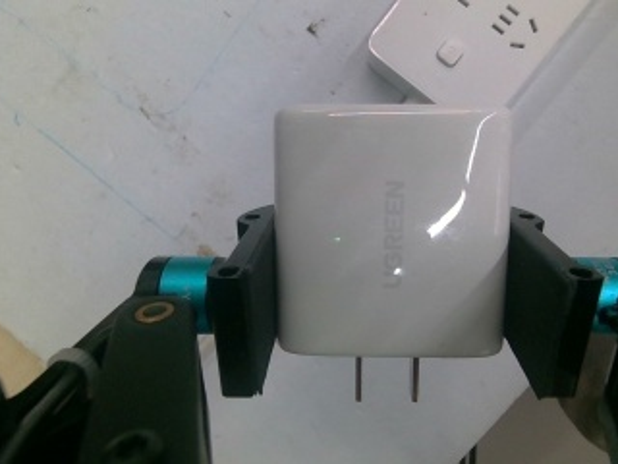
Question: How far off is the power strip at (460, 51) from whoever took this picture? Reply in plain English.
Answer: The power strip at (460, 51) is at a depth of 234 mm.

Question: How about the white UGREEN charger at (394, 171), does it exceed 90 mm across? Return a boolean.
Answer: false

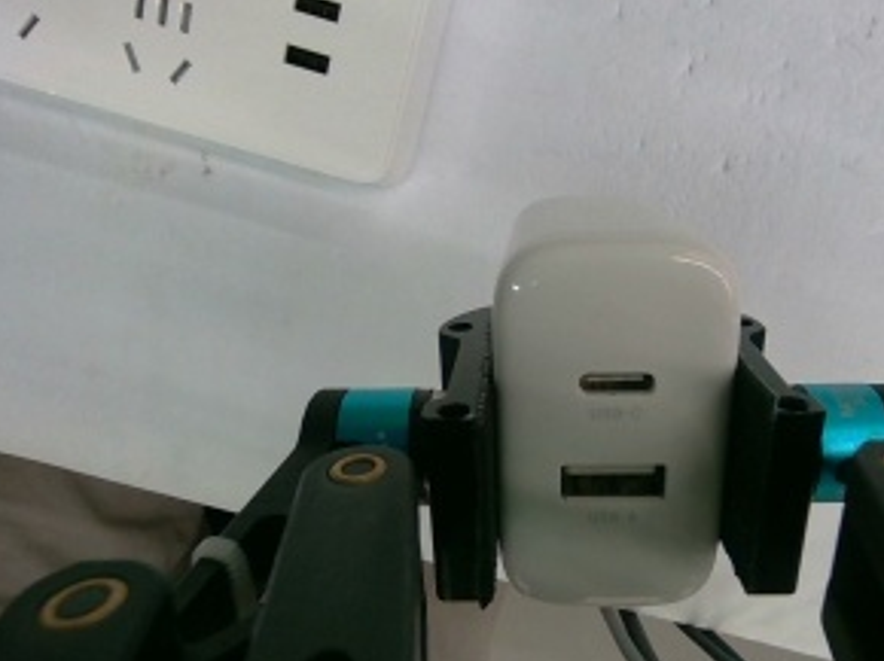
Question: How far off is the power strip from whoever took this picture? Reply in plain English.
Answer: The power strip is at a depth of 184 mm.

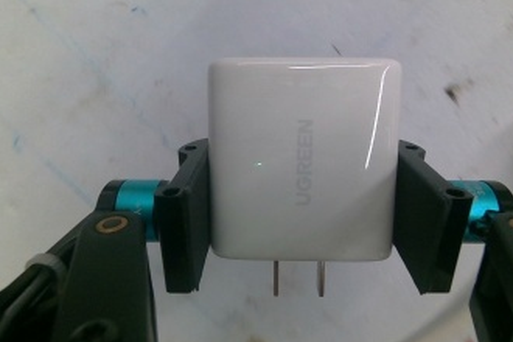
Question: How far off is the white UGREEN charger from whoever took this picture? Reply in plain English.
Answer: The white UGREEN charger is at a depth of 89 mm.

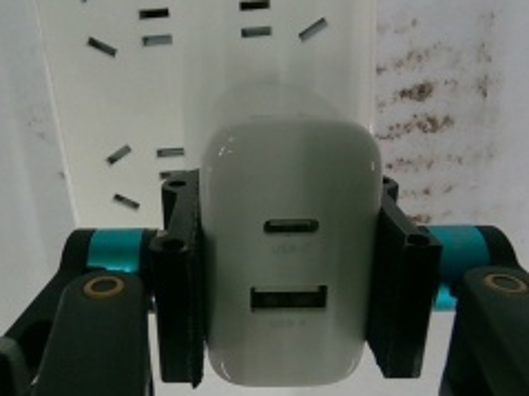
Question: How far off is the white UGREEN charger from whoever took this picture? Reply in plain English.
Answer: The white UGREEN charger is at a depth of 87 mm.

